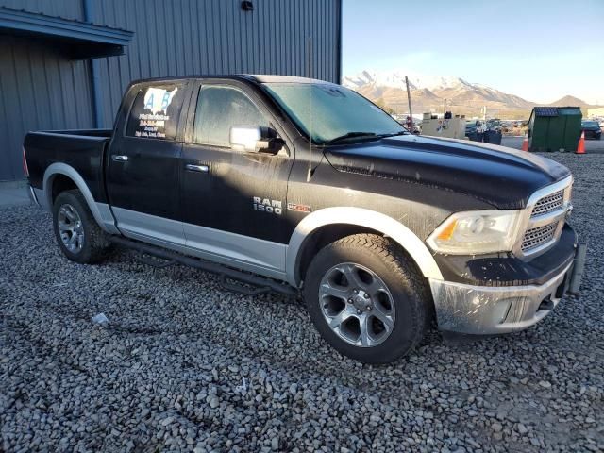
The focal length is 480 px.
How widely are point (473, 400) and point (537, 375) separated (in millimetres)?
564

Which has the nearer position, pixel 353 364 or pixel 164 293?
pixel 353 364

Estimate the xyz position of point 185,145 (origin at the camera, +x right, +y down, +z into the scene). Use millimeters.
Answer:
(-962, -666, 3961)

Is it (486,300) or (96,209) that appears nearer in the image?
(486,300)

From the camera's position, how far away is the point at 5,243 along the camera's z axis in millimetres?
6180

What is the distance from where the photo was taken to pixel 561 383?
2.93m

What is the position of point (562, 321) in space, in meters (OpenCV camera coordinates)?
(2.04, 0.74, 3.76)

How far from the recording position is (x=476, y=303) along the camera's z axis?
8.86 feet

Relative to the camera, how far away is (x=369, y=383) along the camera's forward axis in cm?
297

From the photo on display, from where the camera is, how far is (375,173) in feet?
9.80

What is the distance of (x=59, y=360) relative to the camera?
3.21 metres

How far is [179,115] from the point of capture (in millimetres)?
4082

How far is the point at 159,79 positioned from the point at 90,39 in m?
5.87

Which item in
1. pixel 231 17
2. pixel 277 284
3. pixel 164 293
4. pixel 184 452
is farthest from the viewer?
pixel 231 17

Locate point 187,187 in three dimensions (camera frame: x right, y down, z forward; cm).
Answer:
(-93, -32, 391)

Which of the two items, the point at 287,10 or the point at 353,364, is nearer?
the point at 353,364

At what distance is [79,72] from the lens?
34.7 ft

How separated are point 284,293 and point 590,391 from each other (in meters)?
2.01

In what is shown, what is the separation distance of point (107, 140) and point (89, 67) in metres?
7.18

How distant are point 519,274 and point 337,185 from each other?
1.19 meters

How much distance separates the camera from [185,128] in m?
4.00

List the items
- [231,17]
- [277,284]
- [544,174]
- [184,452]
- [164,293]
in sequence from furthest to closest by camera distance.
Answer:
[231,17]
[164,293]
[277,284]
[544,174]
[184,452]

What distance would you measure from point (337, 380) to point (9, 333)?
250 centimetres
